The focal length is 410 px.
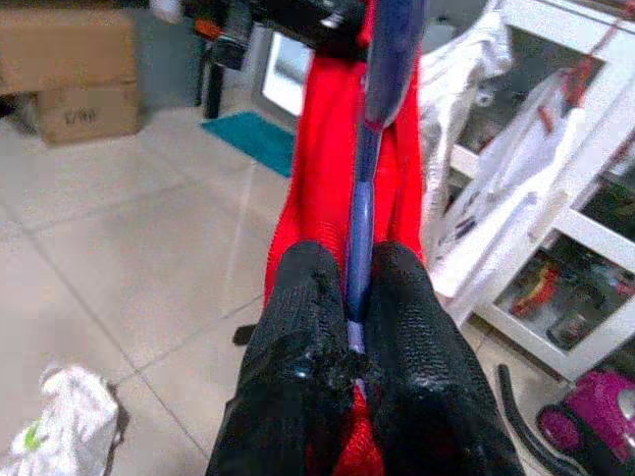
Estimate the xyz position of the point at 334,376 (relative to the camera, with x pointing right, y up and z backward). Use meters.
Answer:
(0.003, -0.020, -0.061)

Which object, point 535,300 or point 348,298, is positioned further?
point 535,300

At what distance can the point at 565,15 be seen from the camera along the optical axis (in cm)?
83.2

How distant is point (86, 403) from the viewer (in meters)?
0.73

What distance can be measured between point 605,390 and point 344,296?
1096 mm

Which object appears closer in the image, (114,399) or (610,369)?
(114,399)

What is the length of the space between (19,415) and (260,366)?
86.3 centimetres

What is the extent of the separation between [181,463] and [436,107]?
703mm

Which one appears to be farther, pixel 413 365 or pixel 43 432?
pixel 43 432

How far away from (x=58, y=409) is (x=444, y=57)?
2.664 feet

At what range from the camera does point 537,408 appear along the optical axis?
1.03 m

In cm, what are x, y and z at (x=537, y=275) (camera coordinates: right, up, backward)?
(59.2, -10.1, -111.8)

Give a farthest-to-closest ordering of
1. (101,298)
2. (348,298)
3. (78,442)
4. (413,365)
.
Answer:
(101,298) > (78,442) > (348,298) > (413,365)

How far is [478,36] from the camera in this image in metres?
0.45

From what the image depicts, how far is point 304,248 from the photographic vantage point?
3.26 inches

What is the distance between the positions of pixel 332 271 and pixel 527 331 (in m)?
1.25

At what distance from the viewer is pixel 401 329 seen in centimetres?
6.7

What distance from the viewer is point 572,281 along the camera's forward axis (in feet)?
3.49

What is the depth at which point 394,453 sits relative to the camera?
0.06m

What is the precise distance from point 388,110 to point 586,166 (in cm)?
100.7

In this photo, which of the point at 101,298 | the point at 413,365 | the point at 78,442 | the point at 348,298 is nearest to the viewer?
the point at 413,365

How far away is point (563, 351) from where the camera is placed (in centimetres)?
111.2

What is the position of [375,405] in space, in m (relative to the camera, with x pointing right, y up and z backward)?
(0.009, -0.026, -0.065)
